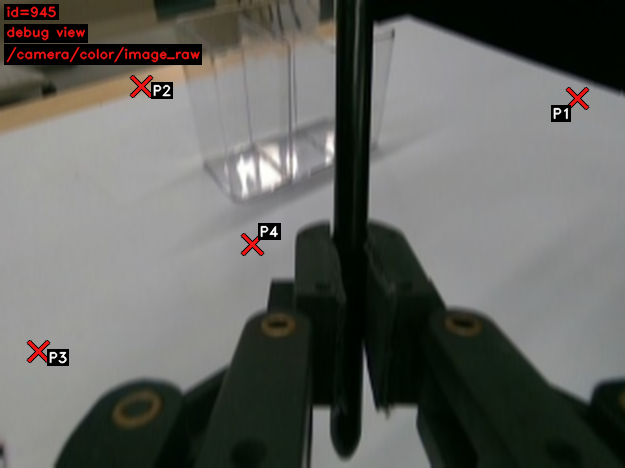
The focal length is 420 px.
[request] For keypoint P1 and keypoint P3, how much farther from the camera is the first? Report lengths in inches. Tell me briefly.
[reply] 7.7 in behind.
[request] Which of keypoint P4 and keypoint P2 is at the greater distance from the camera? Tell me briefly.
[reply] The more distant is keypoint P2.
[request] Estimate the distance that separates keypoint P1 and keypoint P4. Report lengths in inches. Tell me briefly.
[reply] My estimate is 13.4 in.
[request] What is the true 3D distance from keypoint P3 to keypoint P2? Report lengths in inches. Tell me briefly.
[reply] That's roughly 12.8 in.
